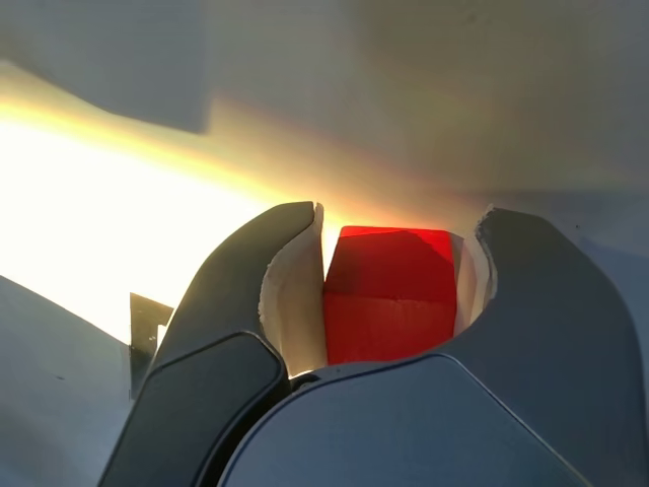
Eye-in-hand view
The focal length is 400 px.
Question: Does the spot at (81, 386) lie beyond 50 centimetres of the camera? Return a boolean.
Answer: false

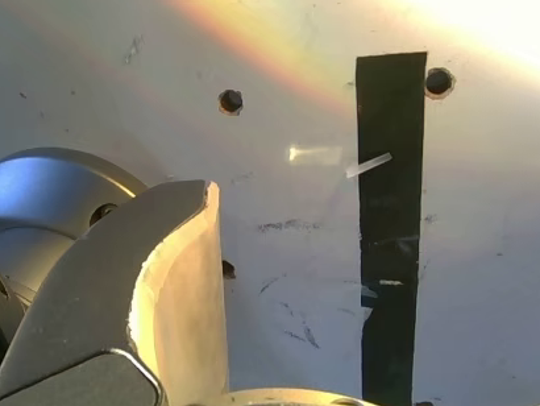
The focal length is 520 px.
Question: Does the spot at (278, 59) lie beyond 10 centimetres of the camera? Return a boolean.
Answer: true

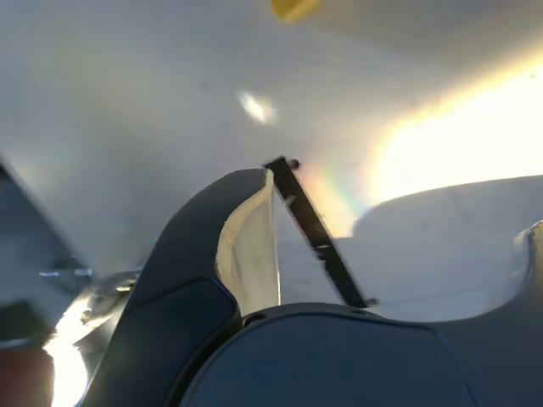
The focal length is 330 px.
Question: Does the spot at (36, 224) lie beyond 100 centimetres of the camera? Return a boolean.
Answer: false

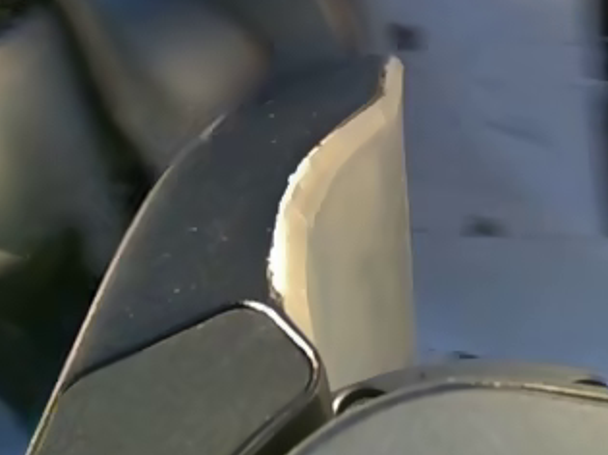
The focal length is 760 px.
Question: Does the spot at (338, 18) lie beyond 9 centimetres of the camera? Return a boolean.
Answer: true

